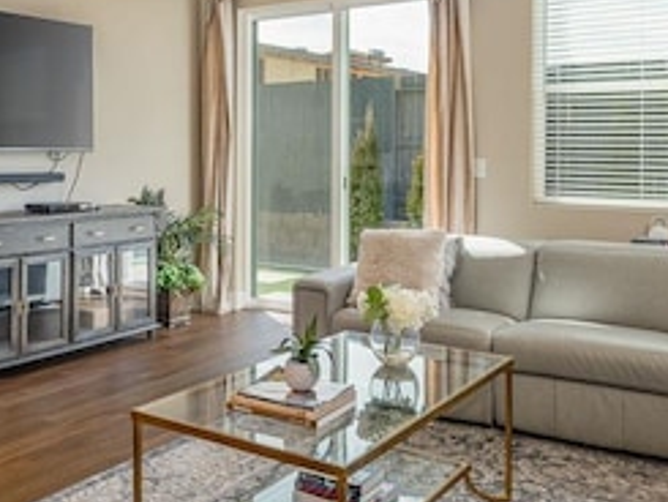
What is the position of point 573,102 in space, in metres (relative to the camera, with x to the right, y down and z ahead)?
(1.41, -0.89, 4.54)

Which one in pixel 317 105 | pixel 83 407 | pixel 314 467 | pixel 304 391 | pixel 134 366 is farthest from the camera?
pixel 317 105

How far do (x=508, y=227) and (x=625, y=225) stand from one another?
67 cm

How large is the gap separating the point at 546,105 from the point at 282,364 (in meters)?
2.80

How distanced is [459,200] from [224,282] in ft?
6.71

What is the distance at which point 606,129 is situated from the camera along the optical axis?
445 centimetres

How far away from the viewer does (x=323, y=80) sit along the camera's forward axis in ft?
18.0

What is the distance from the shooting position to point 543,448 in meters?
3.33

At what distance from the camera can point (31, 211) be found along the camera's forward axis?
4.54 m

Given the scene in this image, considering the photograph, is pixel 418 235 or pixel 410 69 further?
pixel 410 69

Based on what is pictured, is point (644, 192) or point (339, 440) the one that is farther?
point (644, 192)

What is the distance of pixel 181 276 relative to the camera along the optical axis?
5309 millimetres

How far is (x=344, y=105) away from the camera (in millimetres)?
5452

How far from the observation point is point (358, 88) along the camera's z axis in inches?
212

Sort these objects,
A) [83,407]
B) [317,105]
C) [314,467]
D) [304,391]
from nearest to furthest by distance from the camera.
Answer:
[314,467] < [304,391] < [83,407] < [317,105]

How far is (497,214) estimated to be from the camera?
4.77 m

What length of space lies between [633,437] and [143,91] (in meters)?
3.85

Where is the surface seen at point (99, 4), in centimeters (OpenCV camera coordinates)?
(-156, -165, 501)

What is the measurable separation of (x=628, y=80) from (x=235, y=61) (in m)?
2.81

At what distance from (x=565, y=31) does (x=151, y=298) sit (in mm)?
3088

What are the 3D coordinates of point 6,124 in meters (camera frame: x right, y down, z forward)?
(-1.89, -0.74, 4.42)

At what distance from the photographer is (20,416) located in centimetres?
371
